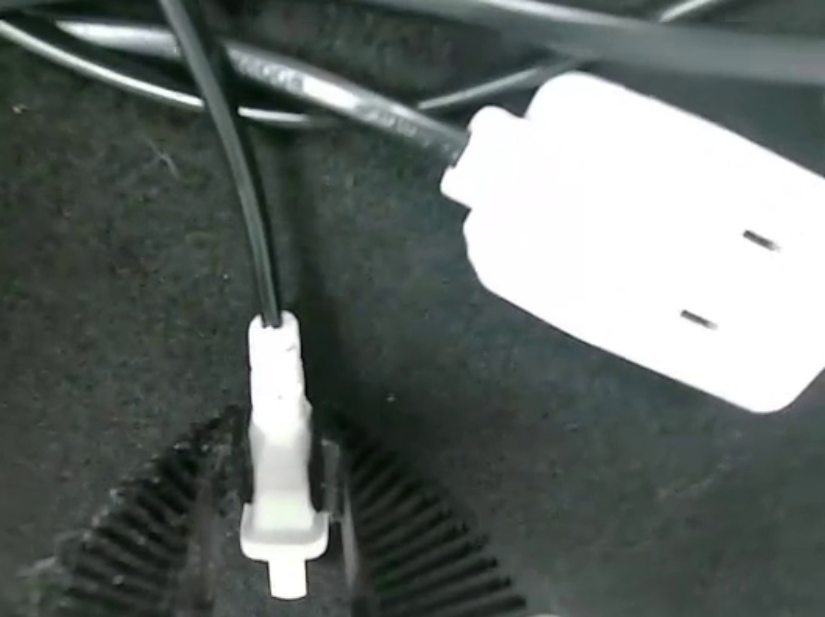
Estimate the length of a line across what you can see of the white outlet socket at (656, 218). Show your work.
True size ≈ 3.2 cm
Edges: (602, 347), (699, 118)
Apparent size = √((699 - 602)² + (347 - 118)²) = 249 px
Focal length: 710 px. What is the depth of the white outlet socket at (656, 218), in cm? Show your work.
Depth = focal length × true size / apparent size = 710 × 3.2 / 249 = 9.1 cm
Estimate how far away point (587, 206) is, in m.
0.091
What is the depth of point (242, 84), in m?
0.101
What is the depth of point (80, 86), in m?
0.102
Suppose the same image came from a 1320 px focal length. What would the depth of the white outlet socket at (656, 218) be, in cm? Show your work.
Depth = focal length × true size / apparent size = 1320 × 3.2 / 249 = 17.0 cm
